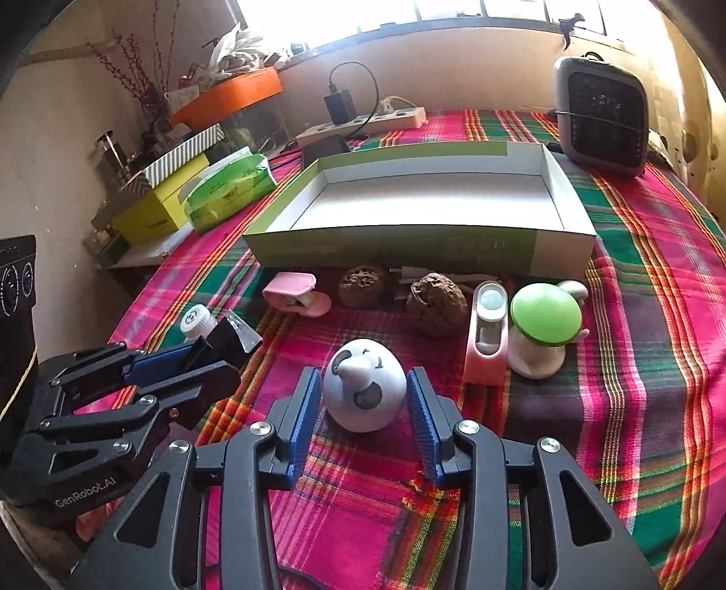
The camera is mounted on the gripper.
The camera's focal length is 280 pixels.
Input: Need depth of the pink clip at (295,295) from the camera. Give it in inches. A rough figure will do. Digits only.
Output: 6
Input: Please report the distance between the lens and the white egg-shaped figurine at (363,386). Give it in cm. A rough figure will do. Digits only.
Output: 11
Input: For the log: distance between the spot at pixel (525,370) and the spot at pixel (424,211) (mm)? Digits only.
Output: 152
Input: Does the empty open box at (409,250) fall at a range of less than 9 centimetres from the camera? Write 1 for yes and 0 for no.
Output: 0
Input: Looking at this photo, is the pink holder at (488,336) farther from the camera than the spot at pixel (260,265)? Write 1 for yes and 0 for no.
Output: 0
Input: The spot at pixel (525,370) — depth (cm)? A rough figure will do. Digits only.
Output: 11
